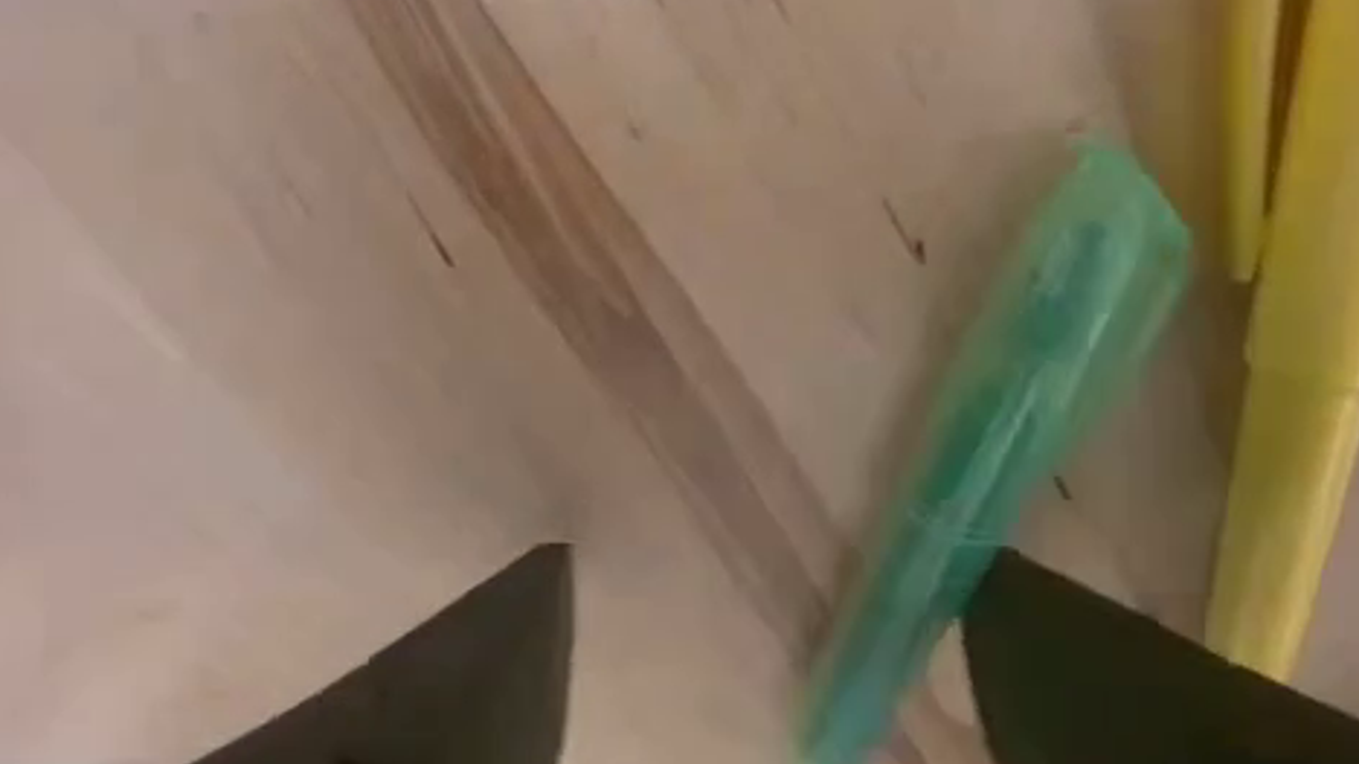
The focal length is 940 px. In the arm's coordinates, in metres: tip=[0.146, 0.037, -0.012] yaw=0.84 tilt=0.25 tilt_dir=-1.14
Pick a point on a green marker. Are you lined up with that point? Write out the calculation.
Green marker: at (985, 448)
Going straight down, the gripper lands at: (777, 557)
Offset right in the picture ~ 0.020 m
Offset up in the picture ~ 0.019 m
Picture right, in the arm's axes = (cos(yaw), sin(yaw)) = (cos(0.84), sin(0.84)) = (0.667, 0.745)
Picture up, in the arm's axes = (-sin(yaw), cos(yaw)) = (-0.745, 0.667)
Move = offset right * picture right + offset up * picture up = 0.020 * (0.667, 0.745) + 0.019 * (-0.745, 0.667) = (-0.001, 0.028) m
Goal = tip + move = (0.146, 0.037) + (-0.001, 0.028) = (0.145, 0.065) m
Distance to move = sqrt((-0.001)**2 + 0.028**2) = 0.028 m
Lined up (within 0.02 m)? 0.028 >= 0.02, so no
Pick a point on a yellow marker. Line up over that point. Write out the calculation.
Yellow marker: at (1348, 303)
Going straight down, the gripper lands at: (777, 557)
Offset right in the picture ~ 0.048 m
Offset up in the picture ~ 0.040 m
Picture right, in the arm's axes = (cos(yaw), sin(yaw)) = (cos(0.84), sin(0.84)) = (0.667, 0.745)
Picture up, in the arm's axes = (-sin(yaw), cos(yaw)) = (-0.745, 0.667)
Move = offset right * picture right + offset up * picture up = 0.048 * (0.667, 0.745) + 0.040 * (-0.745, 0.667) = (0.002, 0.062) m
Goal = tip + move = (0.146, 0.037) + (0.002, 0.062) = (0.148, 0.099) m
Distance to move = sqrt(0.002**2 + 0.062**2) = 0.062 m
Already lined up (within 0.02 m)? 0.062 >= 0.02, so no
